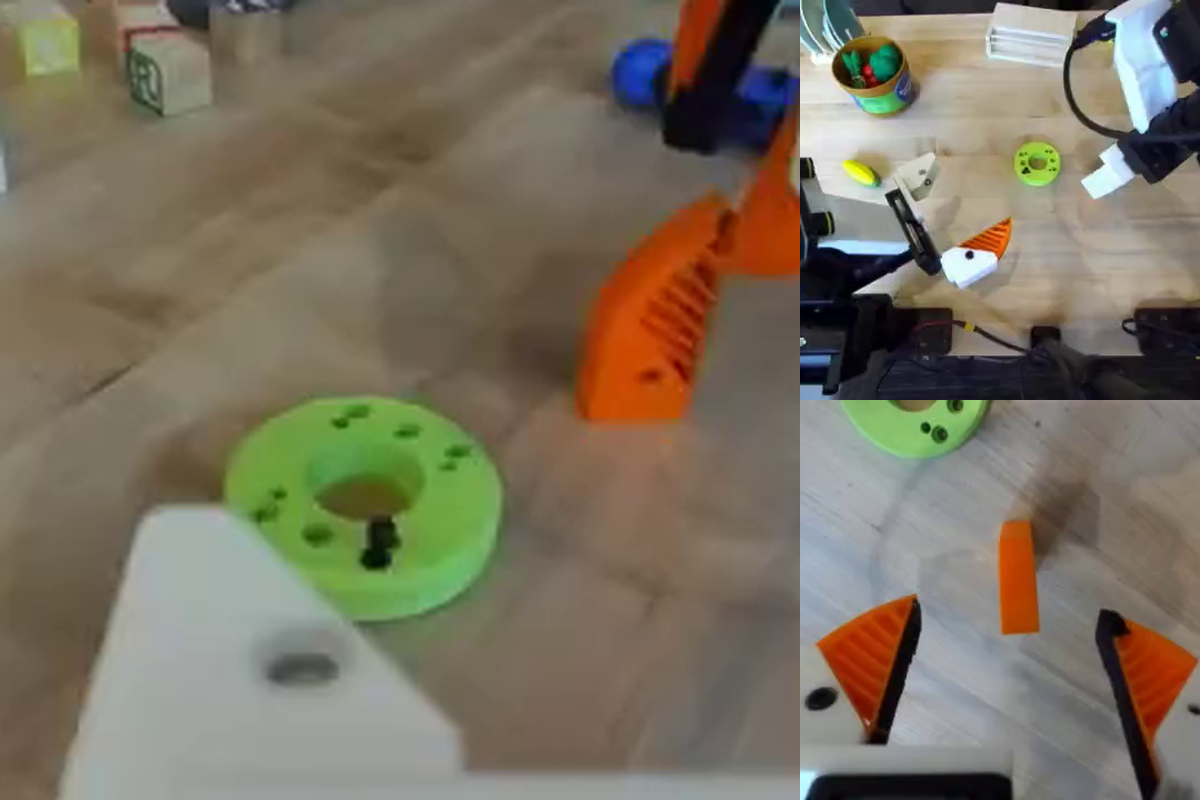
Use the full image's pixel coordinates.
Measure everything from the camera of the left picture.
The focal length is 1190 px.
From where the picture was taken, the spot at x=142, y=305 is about 47.9 cm away.
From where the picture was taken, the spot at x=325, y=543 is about 36.6 cm away.
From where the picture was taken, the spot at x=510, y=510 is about 40.2 cm away.
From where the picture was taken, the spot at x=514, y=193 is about 57.2 cm away.
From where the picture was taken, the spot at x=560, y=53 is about 70.8 cm away.
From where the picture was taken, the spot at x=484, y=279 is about 51.1 cm away.
